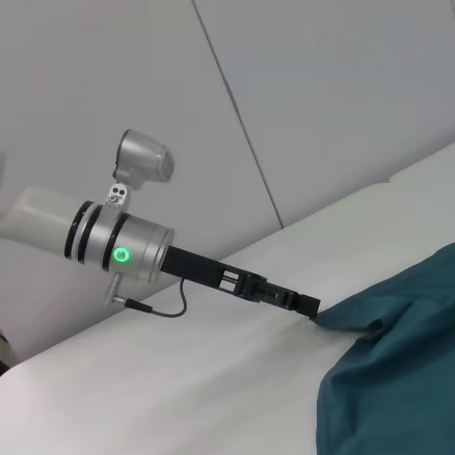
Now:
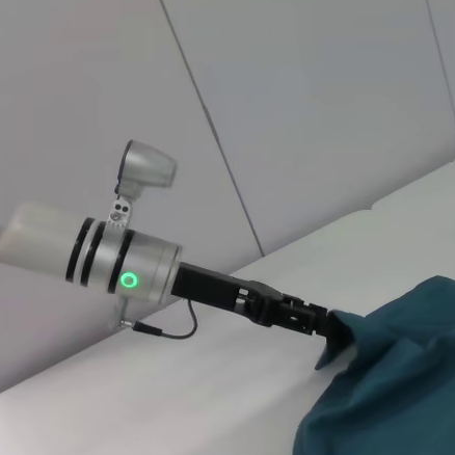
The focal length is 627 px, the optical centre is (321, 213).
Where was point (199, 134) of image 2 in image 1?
[220, 106]
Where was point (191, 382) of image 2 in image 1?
[215, 344]
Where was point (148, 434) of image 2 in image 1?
[175, 392]
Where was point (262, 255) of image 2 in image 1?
[281, 226]
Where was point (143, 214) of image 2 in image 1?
[165, 185]
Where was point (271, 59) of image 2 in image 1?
[290, 32]
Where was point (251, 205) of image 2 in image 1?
[271, 177]
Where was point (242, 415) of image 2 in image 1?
[266, 372]
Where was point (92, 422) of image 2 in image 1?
[121, 382]
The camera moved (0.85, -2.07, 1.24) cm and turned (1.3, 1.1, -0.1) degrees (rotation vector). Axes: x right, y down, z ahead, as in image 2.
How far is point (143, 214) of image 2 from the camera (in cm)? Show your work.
Same point in image 1: (165, 185)
Lens distortion: small
Corrected for the turn = (165, 185) rotated by (-1.3, -1.1, 0.1) degrees = (152, 199)
Disparity in y = 199 − 214 = -15 px
Pixels from centre = 199 − 213 = -14 px
Depth = (focal length × move down − pixels from centre × move ahead) ÷ disparity = (627 × (-2.07) − (-14) × 1.24) ÷ (-15) = (-1297.89 − (-17.36)) ÷ (-15) = -1280.53 ÷ (-15) = 85.4 cm
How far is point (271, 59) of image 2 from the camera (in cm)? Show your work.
Same point in image 1: (290, 32)
Lens distortion: small
Corrected for the turn = (290, 32) rotated by (-1.3, -1.1, 0.1) degrees = (278, 47)
Disparity in y = 47 − 59 = -12 px
Pixels from centre = 47 − 213 = -166 px
Depth = (focal length × move down − pixels from centre × move ahead) ÷ disparity = (627 × (-2.07) − (-166) × 1.24) ÷ (-12) = (-1297.89 − (-205.84)) ÷ (-12) = -1092.05 ÷ (-12) = 91.0 cm
